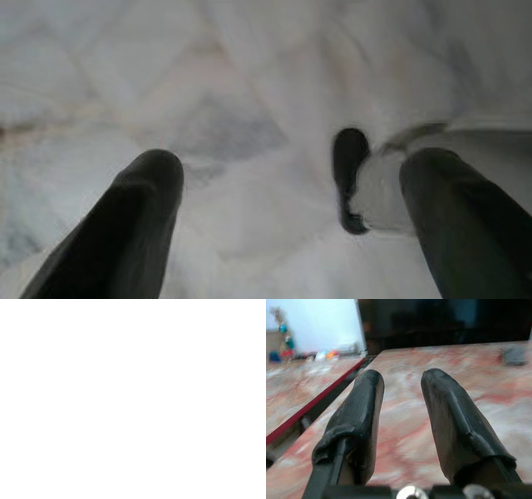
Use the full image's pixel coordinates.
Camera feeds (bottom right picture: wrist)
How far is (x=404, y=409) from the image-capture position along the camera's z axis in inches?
14.78

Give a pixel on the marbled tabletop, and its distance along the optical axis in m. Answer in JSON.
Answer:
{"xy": [498, 390], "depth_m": 0.393}

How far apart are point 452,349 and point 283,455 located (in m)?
0.783

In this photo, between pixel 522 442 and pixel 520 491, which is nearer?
pixel 520 491

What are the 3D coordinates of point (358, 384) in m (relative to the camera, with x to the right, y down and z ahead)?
(-0.018, -0.005, 0.075)

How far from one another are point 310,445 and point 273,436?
0.490 feet

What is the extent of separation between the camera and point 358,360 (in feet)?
2.874

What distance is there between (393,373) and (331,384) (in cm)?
23.6

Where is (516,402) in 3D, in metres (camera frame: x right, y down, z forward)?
(0.250, 0.015, 0.344)

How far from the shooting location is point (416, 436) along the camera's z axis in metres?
0.297

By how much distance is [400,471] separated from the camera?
241 mm

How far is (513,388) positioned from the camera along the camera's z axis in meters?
0.396

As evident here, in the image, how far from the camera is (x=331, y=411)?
0.411 meters

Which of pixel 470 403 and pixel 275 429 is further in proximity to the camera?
pixel 275 429

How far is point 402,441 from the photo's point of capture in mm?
293

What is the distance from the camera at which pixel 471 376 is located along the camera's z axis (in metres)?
0.475

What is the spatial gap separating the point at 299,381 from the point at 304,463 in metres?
0.508

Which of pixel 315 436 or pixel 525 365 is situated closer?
pixel 315 436
